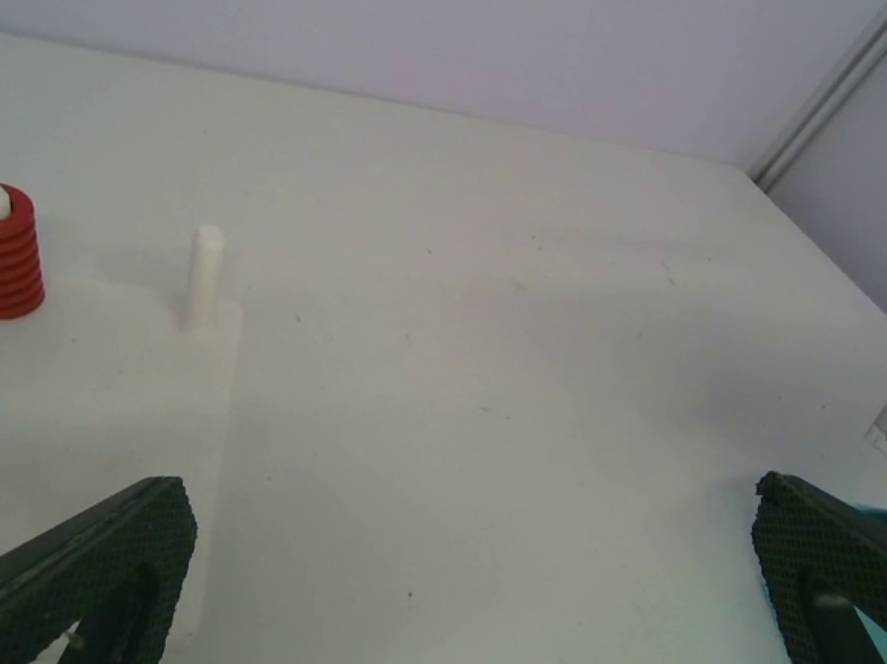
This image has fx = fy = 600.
Q1. How much approach distance remains between the fingertips and the smaller red spring?
A1. 6.0 inches

Q2. Compared with the jaws, is the smaller red spring on the left or the right?
A2. left

